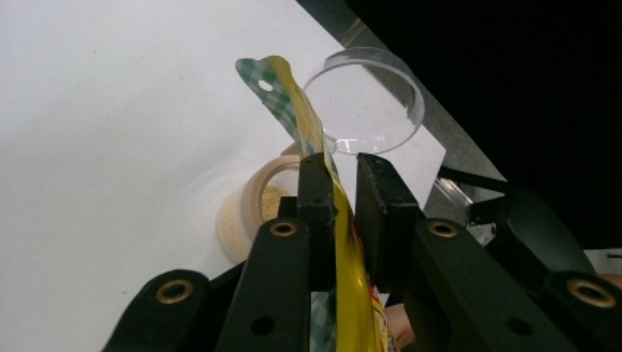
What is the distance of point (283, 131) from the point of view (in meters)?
0.347

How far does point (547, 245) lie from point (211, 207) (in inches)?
15.50

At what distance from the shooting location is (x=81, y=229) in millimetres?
237

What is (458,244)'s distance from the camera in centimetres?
6.8

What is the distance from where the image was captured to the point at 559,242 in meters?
0.394

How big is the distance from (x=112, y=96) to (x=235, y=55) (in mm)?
131

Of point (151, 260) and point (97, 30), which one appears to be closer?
point (151, 260)

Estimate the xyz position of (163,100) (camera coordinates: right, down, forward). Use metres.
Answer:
(-0.137, -0.070, 0.295)

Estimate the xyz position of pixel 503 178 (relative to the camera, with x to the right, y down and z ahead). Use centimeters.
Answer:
(92.6, 0.9, 152.1)

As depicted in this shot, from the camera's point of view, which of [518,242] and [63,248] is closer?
[63,248]

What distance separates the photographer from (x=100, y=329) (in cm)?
22.6

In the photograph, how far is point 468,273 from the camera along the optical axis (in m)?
0.060

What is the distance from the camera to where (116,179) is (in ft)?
0.845

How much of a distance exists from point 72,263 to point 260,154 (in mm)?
177

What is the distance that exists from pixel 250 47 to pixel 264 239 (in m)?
0.333

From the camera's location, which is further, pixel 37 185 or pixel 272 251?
pixel 37 185

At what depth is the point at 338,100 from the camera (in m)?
0.213

